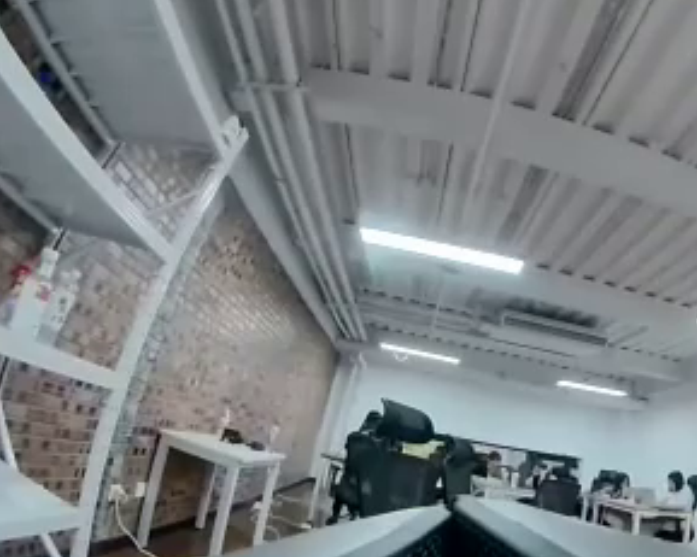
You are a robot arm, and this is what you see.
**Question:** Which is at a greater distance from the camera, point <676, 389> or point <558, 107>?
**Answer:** point <676, 389>

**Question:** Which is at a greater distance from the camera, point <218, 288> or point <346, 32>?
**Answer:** point <218, 288>

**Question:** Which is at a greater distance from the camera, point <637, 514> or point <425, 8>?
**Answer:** point <637, 514>

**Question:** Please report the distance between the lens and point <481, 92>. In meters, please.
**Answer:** 2.0

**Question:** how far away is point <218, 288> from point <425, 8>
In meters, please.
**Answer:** 2.1

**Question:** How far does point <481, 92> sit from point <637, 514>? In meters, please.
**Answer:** 4.1

